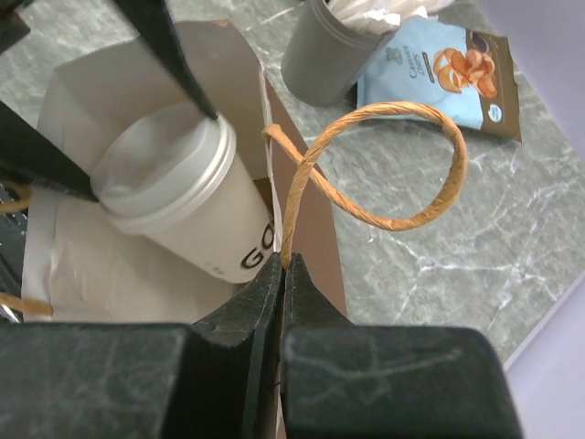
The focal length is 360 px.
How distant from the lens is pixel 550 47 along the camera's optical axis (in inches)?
22.62

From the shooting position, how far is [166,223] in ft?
0.622

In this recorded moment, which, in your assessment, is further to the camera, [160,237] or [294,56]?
[294,56]

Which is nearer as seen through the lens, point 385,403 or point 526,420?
point 385,403

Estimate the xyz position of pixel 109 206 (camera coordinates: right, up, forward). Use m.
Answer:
(-0.102, 0.006, 0.192)

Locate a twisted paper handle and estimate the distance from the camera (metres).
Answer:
[384,165], 0.518 metres

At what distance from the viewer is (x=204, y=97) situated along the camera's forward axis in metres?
0.189

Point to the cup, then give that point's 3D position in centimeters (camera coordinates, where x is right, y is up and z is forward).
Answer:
(197, 215), at (-5.6, 0.1, 19.8)

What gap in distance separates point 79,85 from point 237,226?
0.400ft

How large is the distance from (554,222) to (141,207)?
0.644 meters

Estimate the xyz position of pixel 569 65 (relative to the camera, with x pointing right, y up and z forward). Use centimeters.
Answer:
(43.2, 24.3, 56.7)

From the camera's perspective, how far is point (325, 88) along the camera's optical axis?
0.460 m

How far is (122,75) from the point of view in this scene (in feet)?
0.683

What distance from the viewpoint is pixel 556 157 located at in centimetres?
61.2

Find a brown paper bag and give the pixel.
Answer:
(315, 265)

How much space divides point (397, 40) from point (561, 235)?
16.31 inches

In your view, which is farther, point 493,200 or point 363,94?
point 493,200

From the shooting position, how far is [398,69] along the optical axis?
514mm

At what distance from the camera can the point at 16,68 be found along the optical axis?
0.411 metres

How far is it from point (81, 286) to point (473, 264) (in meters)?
0.504
